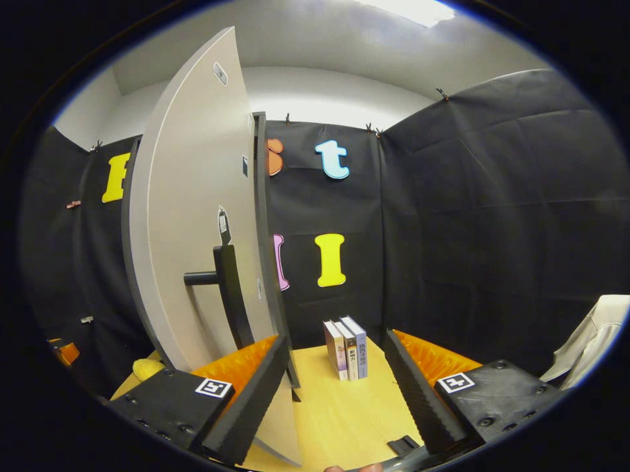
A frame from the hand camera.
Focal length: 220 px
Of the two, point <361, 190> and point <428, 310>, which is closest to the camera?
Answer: Point <428, 310>
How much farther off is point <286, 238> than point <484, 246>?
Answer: 0.425 m
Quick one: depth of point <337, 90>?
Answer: 1.240 m
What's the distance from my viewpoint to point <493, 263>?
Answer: 0.543 m
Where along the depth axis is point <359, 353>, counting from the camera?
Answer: 0.571 m
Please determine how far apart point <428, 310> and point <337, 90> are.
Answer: 1.755 m
